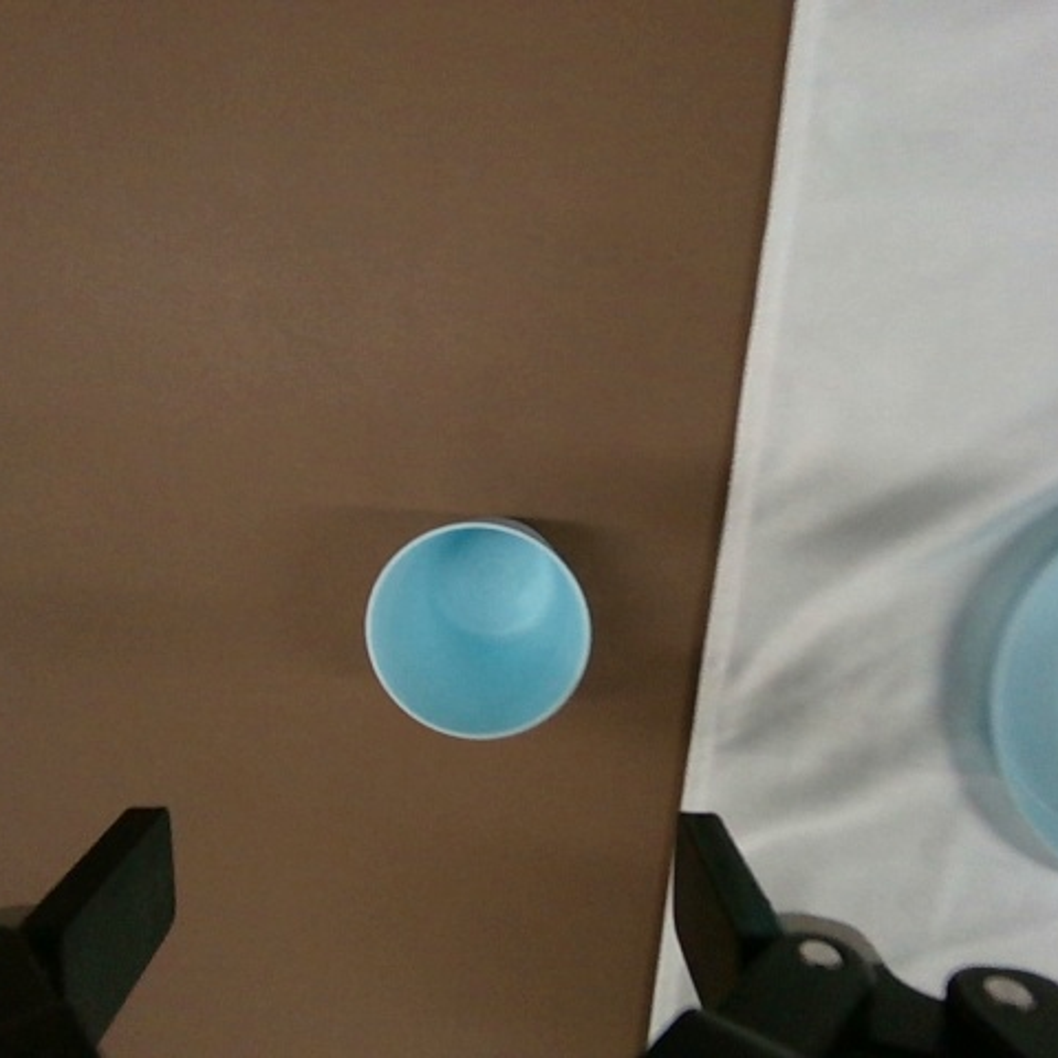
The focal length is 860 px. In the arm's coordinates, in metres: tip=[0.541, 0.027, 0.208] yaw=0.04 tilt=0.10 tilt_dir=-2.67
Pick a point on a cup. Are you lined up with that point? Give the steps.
Cup: pixel (477, 611)
Going straight down, the gripper lands at: (497, 618)
Offset right in the picture ≈ -0.009 m
Offset up in the picture ≈ 0.003 m
Picture right, in the arm's axes = (cos(yaw), sin(yaw)) = (cos(0.04), sin(0.04)) = (0.999, 0.040)
Picture up, in the arm's axes = (-sin(yaw), cos(yaw)) = (-0.040, 0.999)
Move = offset right * picture right + offset up * picture up = -0.009 * (0.999, 0.040) + 0.003 * (-0.040, 0.999) = (-0.009, 0.003) m
Target = tip + move = (0.541, 0.027) + (-0.009, 0.003) = (0.532, 0.030) m
Distance to move = sqrt((-0.009)^2 + 0.003^2) = 0.009 m
Lined up (within 0.02 m)? 0.009 < 0.02, so yes
